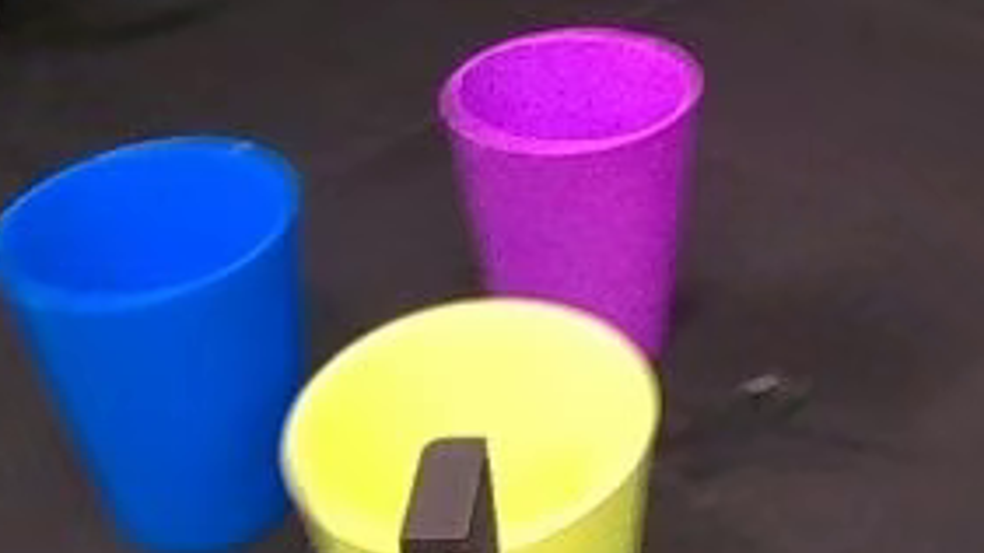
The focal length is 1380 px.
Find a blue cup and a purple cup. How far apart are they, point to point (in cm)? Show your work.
Blue cup: at (141, 376), depth: about 28.2 cm
Purple cup: at (611, 208), depth: about 33.5 cm
Gap in the image plane: about 9.8 cm
Depth gap = 33.5 - 28.2 = 5.3 cm
Total distance = sqrt(gap in the image plane^2 + depth gap^2) = sqrt(9.8^2 + 5.3^2) = 11.1 cm
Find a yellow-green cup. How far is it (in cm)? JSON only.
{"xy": [530, 376], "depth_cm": 27.2}
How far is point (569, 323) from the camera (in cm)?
26.8
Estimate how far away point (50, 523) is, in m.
0.329
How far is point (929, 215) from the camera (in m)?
0.445
